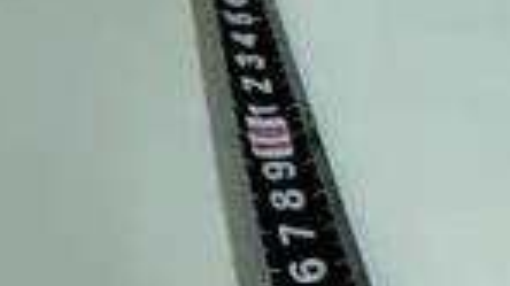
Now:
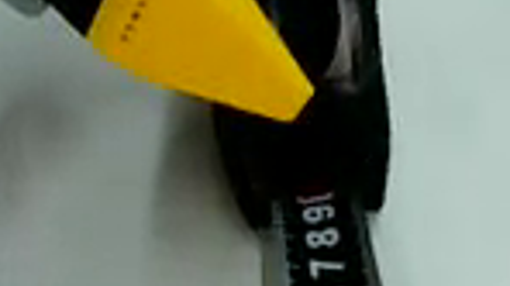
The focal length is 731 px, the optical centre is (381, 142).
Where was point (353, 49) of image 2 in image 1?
out of view
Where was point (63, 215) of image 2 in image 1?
out of view
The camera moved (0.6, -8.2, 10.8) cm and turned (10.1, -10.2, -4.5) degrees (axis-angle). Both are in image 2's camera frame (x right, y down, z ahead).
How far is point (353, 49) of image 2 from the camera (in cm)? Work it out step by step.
Same point in image 1: out of view, so can't triangulate
Depth by eye: about 18.7 cm
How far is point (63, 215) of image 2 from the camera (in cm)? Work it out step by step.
Same point in image 1: out of view, so can't triangulate
Depth by eye: about 21.8 cm
